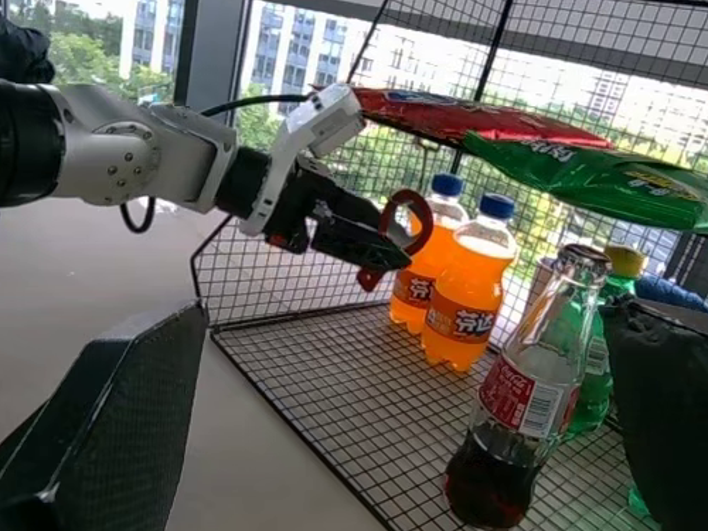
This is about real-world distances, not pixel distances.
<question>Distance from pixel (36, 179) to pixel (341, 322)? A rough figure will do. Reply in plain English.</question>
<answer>Around 31 cm, point to point.</answer>
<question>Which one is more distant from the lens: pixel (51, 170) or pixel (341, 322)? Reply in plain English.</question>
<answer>Pixel (341, 322) is further.</answer>
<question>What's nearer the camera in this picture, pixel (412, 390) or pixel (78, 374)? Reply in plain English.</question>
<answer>The closer one is pixel (78, 374).</answer>
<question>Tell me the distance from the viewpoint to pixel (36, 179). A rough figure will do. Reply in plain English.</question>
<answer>The depth is 28 cm.</answer>
